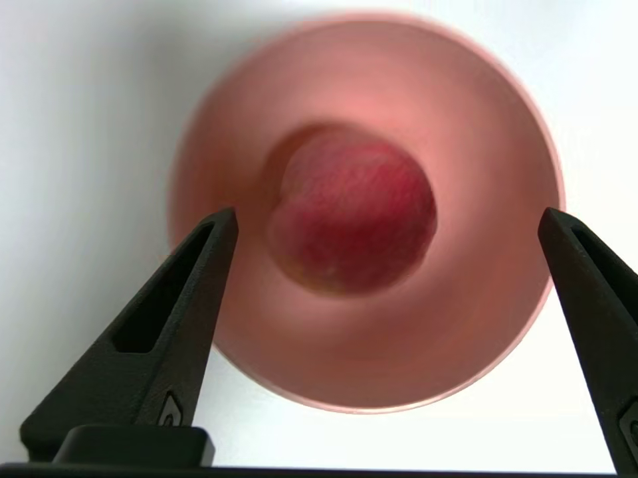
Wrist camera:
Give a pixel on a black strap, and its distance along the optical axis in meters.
I can't see the black strap here.

